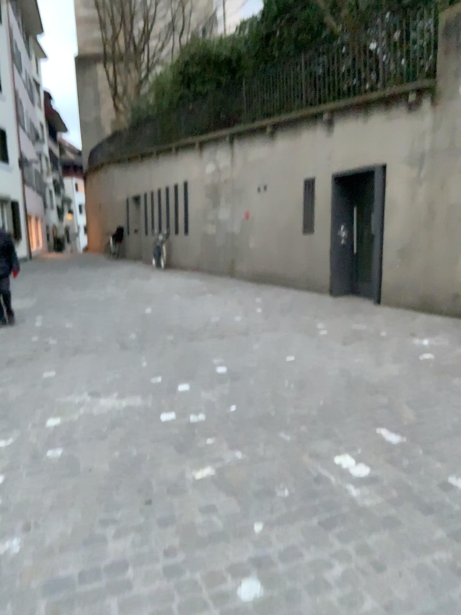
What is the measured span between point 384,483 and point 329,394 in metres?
1.35

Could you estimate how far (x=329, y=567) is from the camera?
189 cm

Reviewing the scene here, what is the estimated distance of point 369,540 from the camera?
2.03m

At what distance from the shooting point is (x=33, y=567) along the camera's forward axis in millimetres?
2010

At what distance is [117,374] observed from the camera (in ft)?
15.2

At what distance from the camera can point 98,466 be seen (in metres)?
2.88

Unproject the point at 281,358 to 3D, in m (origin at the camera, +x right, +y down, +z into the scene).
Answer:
(0.48, 0.53, 4.76)

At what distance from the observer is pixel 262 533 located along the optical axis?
212cm

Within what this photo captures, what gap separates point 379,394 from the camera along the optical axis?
3.72 meters

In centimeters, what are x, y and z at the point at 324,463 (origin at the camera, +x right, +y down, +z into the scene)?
(50, 86, 270)

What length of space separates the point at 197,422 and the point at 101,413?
2.54ft

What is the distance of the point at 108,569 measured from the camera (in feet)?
6.40

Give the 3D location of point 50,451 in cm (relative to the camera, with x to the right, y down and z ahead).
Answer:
(-109, 92, 313)

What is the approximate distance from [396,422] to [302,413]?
0.61m

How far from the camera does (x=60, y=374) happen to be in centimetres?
477

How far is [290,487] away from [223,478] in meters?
0.36

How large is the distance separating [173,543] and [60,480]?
93 cm
